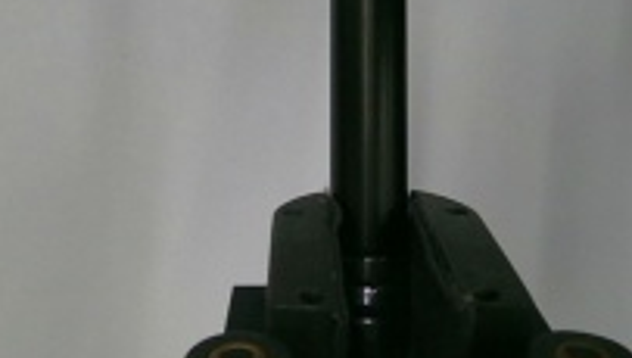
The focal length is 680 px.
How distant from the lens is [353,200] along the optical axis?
0.090 meters

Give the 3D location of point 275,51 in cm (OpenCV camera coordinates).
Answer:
(-1.3, -4.1, 22.2)

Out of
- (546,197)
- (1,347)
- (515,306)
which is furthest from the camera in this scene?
(546,197)

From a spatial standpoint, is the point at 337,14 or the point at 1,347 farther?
the point at 1,347

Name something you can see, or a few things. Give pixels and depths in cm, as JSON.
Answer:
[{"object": "black brush handle", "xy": [362, 26], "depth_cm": 8.9}]

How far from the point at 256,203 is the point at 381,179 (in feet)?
0.399

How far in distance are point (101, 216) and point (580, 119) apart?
15.5 centimetres

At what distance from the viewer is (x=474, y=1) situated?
9.10 inches

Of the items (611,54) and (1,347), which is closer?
(1,347)

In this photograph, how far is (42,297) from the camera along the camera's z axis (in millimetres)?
197

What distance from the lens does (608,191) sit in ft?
0.707

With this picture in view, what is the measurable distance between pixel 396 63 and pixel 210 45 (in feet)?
0.465

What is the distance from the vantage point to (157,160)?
21.0cm

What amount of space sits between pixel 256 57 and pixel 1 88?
8.2cm

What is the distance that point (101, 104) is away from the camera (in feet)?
0.703

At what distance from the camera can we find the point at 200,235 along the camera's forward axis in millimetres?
204

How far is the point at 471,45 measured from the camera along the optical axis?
0.744ft

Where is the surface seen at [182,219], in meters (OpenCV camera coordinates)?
(-0.041, 0.012, 0.205)
